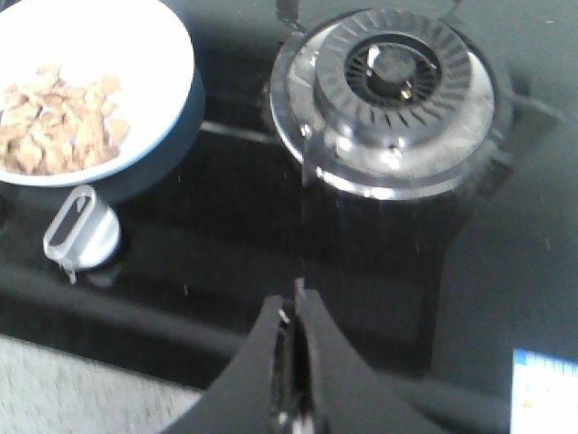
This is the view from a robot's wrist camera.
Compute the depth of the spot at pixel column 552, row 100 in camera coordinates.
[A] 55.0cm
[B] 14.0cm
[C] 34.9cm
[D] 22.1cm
C
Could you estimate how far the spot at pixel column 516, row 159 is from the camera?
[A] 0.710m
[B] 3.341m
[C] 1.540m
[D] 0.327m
D
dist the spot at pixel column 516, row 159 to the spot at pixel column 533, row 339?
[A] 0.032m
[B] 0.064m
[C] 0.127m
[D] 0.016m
C
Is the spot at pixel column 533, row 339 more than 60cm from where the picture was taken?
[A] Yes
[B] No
B
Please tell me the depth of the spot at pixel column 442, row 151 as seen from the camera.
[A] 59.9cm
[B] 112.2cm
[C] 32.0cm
C
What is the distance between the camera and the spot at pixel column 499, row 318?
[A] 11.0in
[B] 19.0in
A
